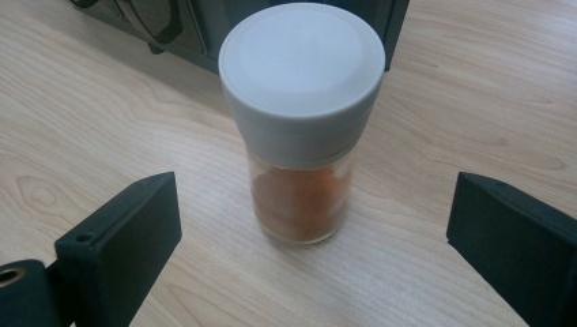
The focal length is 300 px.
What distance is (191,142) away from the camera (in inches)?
9.21

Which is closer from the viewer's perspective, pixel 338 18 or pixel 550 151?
pixel 338 18

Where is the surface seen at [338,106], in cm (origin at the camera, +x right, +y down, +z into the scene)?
(1.4, -1.6, 8.4)

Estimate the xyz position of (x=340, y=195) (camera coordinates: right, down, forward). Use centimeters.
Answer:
(2.8, 1.7, 15.8)

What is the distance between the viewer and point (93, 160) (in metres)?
0.230

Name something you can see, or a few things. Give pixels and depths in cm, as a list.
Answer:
- jar (304,123): 8.4 cm

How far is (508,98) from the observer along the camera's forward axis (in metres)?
0.245

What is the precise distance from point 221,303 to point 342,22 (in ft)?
0.529

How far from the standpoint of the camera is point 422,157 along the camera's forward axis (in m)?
0.220

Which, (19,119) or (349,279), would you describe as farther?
(19,119)

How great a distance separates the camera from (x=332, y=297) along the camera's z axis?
0.174m

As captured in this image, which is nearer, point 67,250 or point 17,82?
point 67,250

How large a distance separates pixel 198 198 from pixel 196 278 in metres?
0.054

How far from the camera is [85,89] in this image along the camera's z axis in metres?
0.270

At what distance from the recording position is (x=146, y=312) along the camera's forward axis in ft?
0.569

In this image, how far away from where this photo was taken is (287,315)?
17.0 centimetres

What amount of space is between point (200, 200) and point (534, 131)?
25.8 centimetres

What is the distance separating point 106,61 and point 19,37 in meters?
0.117
